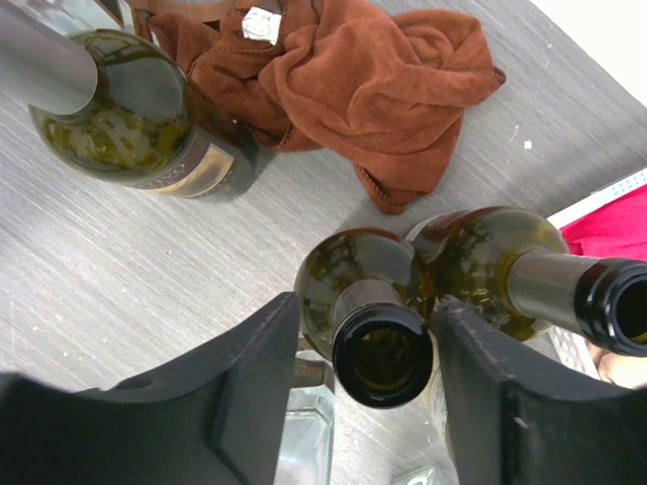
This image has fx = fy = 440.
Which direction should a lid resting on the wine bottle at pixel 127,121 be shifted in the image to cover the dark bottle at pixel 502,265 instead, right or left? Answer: right
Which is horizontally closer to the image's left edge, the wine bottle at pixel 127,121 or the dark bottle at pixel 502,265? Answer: the wine bottle
